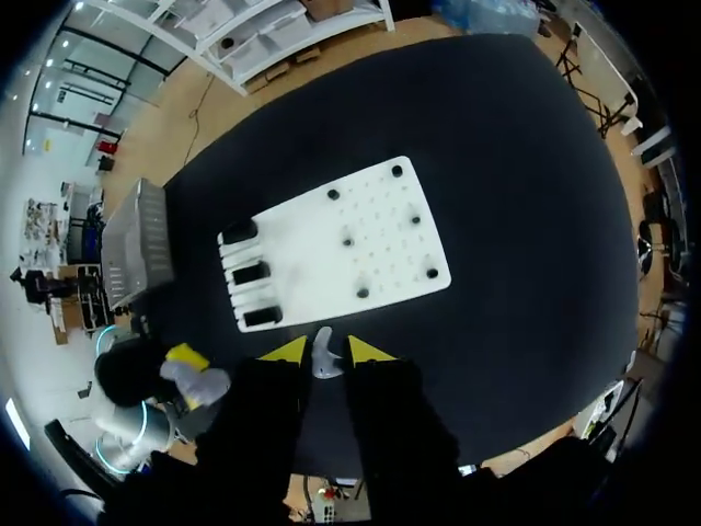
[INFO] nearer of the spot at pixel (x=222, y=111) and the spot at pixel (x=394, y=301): The spot at pixel (x=394, y=301)
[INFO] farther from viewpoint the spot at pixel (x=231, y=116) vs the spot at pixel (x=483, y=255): The spot at pixel (x=231, y=116)
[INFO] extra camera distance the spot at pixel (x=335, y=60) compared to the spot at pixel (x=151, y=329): 887 mm
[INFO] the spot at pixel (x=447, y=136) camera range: 232 mm
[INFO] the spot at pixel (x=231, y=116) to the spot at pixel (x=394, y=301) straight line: 1720 mm
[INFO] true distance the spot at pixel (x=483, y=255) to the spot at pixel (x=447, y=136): 149 mm
